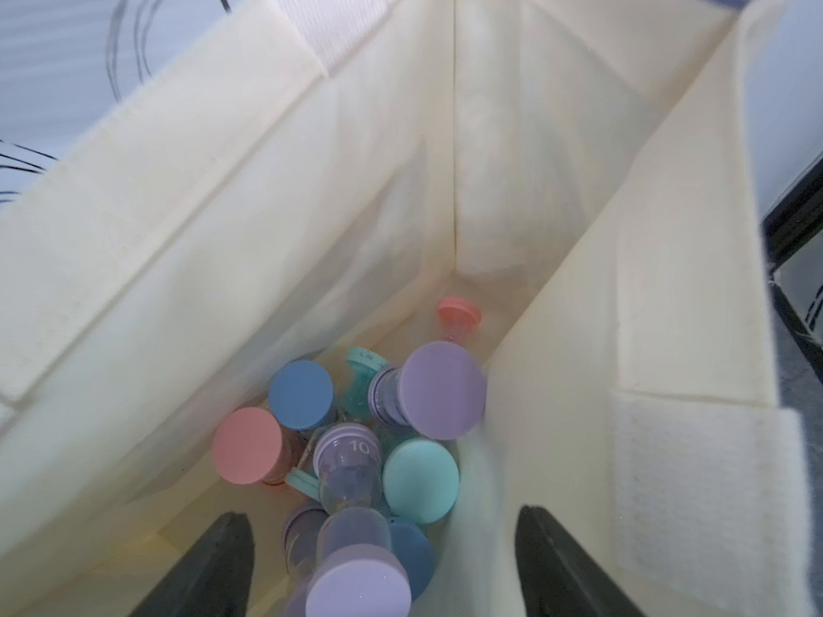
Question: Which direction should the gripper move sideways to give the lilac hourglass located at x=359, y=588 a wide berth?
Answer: Right.

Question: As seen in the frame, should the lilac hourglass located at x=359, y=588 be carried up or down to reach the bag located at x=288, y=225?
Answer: Up.

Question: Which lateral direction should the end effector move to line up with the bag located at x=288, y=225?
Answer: Left.

